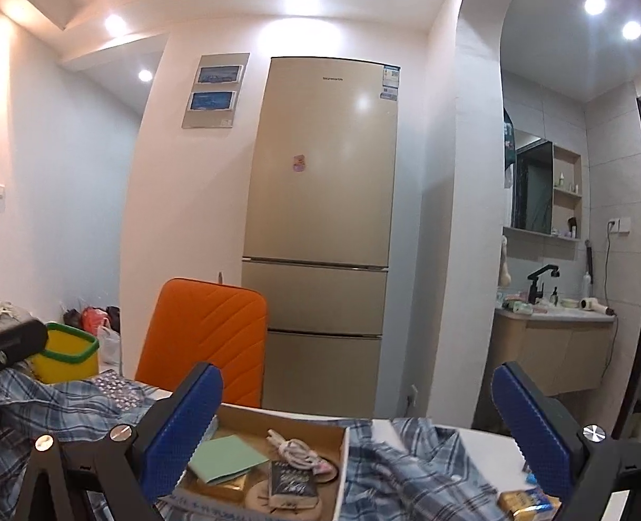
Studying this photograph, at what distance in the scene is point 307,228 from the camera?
1.115 metres

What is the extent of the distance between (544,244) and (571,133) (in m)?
0.849

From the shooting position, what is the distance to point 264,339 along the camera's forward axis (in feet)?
2.255

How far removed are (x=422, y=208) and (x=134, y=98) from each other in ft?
10.209

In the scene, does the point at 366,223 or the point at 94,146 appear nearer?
the point at 366,223

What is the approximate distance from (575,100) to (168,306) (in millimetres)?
2623

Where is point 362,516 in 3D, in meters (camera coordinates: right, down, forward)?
(0.035, 0.269, 0.261)

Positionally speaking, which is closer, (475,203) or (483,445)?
(483,445)

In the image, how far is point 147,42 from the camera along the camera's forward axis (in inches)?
67.43

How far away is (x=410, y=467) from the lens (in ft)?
1.037

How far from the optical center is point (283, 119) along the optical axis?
110.8cm

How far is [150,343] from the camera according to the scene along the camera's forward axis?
755 millimetres

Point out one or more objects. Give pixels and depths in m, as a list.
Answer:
- tabletop (480, 439): 0.413 m

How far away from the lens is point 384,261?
3.658 ft

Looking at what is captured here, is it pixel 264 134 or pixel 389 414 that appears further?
pixel 389 414

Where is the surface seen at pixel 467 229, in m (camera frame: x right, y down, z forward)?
(0.577, -0.124, 1.177)

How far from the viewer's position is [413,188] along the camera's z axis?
161.7 centimetres

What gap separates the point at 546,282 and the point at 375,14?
6.231 ft
